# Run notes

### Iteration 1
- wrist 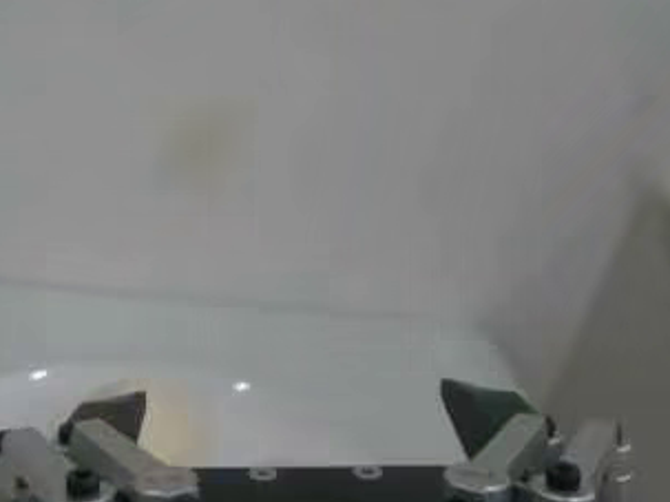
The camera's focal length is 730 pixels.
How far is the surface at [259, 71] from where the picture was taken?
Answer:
Around 56.8 cm
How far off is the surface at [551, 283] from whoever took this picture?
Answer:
Around 65.7 cm
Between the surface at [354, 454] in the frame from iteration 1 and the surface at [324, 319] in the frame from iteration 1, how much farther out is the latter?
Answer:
Around 14.9 cm
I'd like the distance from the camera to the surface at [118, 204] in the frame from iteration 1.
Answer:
Around 59.9 cm

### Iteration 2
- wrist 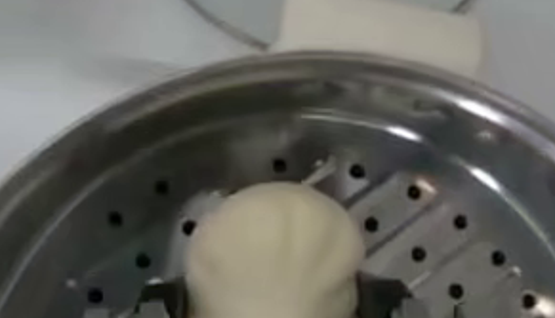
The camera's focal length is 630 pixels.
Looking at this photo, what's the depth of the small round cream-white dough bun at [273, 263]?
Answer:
Around 21.8 cm
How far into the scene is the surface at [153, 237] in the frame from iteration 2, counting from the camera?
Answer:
Around 28.0 cm
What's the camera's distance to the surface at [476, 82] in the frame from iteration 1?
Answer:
Around 58.6 cm

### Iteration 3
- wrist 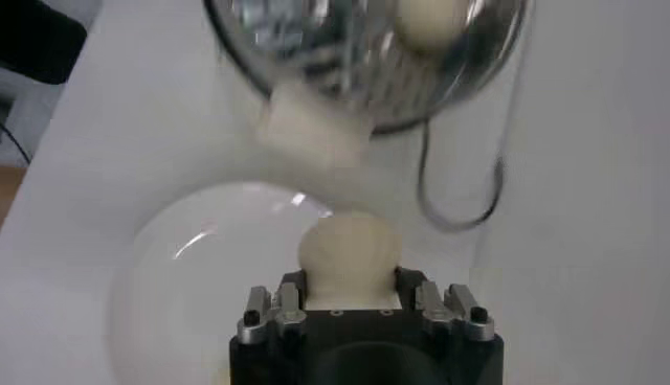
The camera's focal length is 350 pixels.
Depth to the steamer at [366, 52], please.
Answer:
Around 34.9 cm

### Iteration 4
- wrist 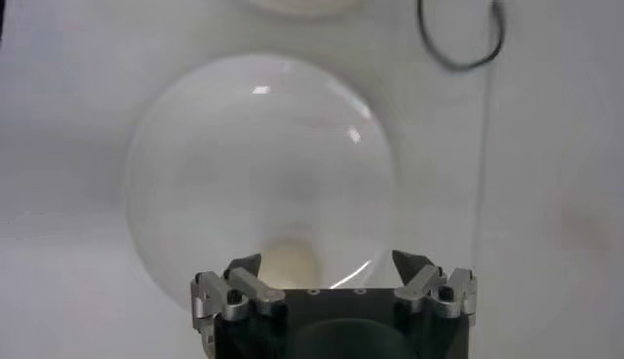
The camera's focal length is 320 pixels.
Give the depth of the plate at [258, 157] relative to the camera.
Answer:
Around 38.4 cm

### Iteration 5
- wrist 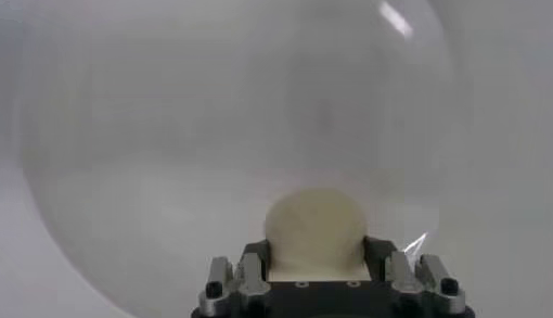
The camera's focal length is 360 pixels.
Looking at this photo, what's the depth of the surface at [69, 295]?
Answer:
Around 26.9 cm
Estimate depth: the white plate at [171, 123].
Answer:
Around 26.7 cm

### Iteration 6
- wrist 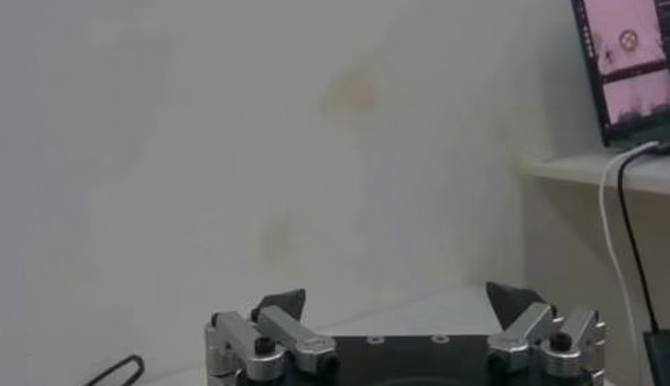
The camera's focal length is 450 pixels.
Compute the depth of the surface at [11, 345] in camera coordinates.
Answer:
Around 62.5 cm
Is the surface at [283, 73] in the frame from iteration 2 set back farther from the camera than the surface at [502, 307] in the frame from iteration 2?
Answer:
Nope
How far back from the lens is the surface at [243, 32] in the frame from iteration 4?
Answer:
Around 38.3 cm
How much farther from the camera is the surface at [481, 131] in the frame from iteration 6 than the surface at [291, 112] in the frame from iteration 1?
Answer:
8.8 cm
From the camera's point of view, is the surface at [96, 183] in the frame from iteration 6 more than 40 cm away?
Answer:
Yep
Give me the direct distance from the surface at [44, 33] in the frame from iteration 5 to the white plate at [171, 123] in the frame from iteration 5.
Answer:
Around 9.2 cm
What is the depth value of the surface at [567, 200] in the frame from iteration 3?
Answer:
Around 42.7 cm
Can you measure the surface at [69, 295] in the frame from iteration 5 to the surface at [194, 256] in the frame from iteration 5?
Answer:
Around 9.3 cm
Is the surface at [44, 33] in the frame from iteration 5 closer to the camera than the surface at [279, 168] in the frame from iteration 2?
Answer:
Yep
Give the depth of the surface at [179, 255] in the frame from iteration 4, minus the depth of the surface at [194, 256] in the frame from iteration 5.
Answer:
8.3 cm
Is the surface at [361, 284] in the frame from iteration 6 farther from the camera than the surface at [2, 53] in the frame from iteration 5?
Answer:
Yep
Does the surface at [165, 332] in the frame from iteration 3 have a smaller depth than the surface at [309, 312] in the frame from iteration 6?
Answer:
Yep
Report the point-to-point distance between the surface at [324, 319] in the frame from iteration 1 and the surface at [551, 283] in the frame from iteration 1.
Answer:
Around 20.1 cm
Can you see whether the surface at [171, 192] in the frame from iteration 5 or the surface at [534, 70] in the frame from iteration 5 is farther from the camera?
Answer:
The surface at [534, 70] in the frame from iteration 5
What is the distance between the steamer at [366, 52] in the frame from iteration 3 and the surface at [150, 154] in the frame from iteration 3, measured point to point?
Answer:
Around 28.3 cm
